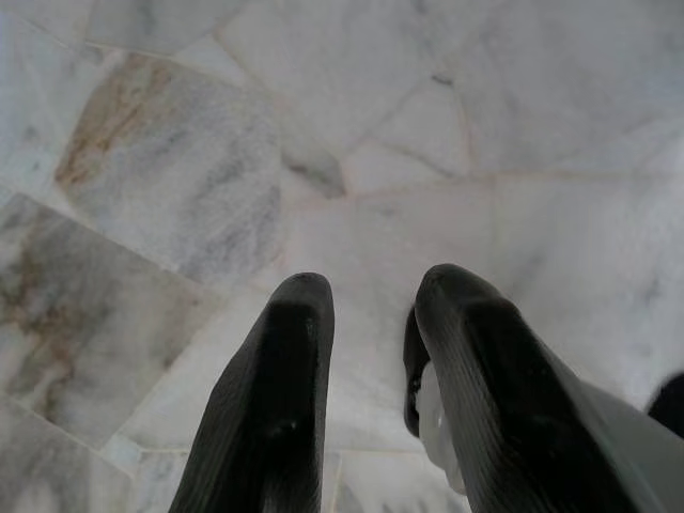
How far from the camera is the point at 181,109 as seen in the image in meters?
0.742

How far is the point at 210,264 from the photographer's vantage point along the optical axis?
716mm

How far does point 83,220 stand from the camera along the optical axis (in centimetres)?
76.1

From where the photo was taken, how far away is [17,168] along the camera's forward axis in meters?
0.795

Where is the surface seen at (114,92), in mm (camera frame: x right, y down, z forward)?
(-410, -294, 770)

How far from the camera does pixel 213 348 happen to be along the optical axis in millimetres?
707

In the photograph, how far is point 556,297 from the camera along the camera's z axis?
64.0 cm

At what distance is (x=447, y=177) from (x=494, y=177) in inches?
2.73

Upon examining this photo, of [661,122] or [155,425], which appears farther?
[155,425]

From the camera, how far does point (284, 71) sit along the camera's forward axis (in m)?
0.715

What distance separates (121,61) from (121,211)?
27.1cm

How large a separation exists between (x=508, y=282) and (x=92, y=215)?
2.298 ft

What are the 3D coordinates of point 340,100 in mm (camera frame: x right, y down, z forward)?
(-9, -251, 697)

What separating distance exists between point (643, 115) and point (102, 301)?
905 millimetres

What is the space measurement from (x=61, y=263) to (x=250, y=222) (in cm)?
35.5

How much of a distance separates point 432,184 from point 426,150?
0.054 meters

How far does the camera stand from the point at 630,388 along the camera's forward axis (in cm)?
62.8

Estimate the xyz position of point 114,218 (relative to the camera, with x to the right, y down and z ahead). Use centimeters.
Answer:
(-39.8, -6.8, 75.1)

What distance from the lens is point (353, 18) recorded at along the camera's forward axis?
70.4 cm

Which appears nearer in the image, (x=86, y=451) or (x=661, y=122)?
(x=661, y=122)
